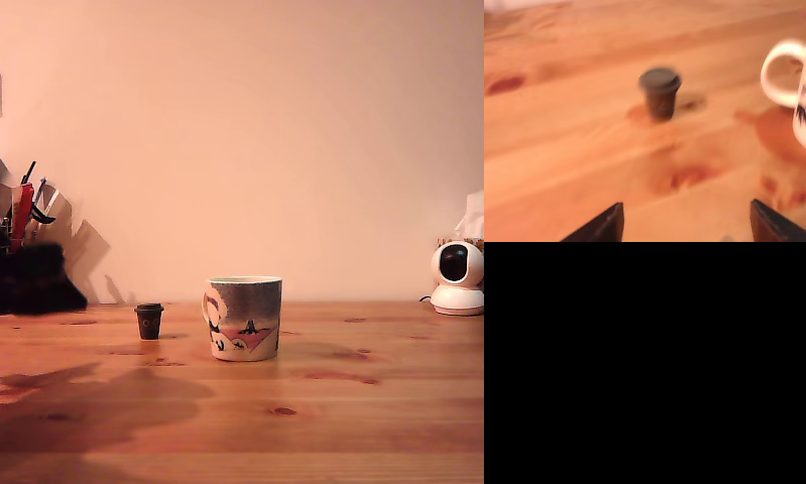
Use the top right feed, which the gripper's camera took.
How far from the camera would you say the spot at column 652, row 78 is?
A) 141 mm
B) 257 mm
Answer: B)
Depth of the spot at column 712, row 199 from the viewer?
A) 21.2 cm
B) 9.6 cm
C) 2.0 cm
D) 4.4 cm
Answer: A)
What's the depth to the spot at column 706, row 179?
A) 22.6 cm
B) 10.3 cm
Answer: A)
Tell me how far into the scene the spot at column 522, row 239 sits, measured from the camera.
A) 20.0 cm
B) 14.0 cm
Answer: A)
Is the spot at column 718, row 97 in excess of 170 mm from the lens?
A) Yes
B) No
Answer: A)
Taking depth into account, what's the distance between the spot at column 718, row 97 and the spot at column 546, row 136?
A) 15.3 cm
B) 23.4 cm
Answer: A)
